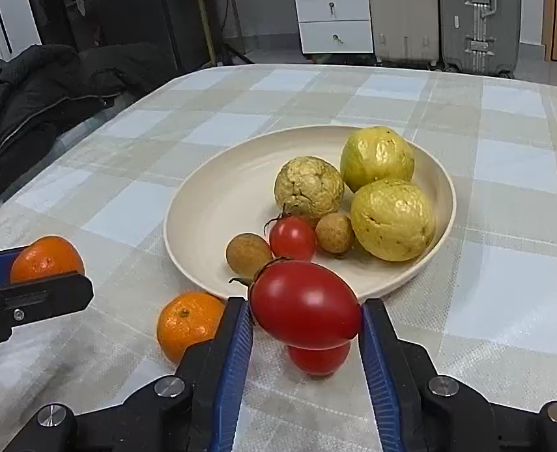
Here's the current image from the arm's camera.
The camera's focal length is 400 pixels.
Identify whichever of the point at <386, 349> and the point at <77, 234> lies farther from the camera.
point at <77, 234>
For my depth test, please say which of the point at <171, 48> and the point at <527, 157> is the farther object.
point at <171, 48>
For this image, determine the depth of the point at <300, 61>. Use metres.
2.090
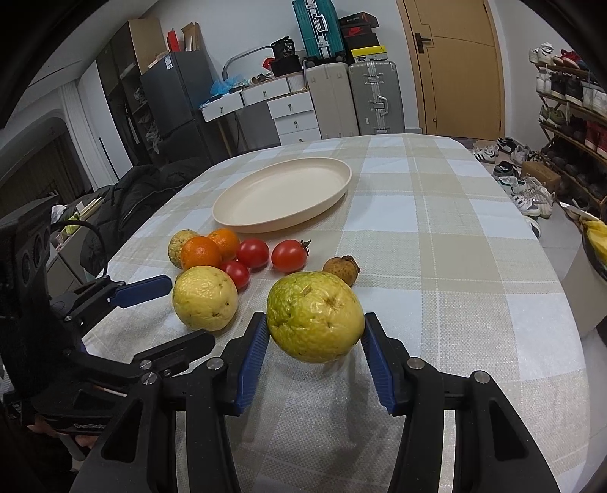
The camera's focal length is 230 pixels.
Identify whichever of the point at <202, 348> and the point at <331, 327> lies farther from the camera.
point at <202, 348>
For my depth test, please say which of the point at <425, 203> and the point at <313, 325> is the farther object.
point at <425, 203>
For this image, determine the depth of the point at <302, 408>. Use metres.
0.118
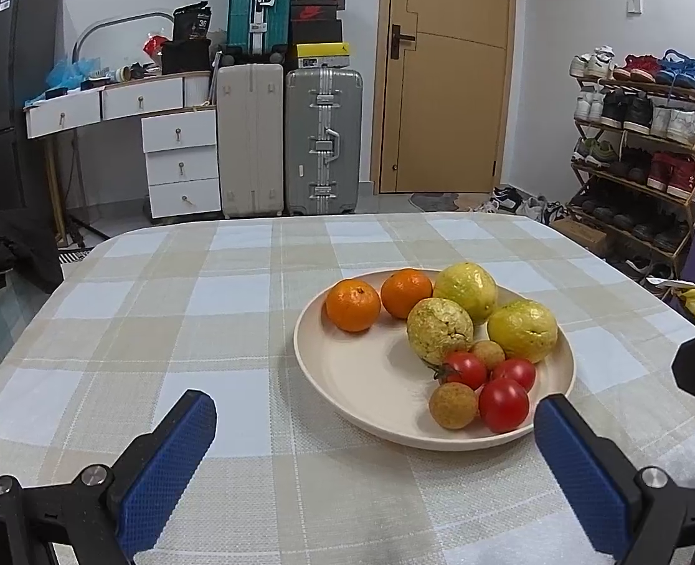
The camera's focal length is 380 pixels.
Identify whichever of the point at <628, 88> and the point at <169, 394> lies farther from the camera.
point at <628, 88>
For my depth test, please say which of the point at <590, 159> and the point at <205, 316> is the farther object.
point at <590, 159>
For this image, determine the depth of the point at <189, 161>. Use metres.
1.625
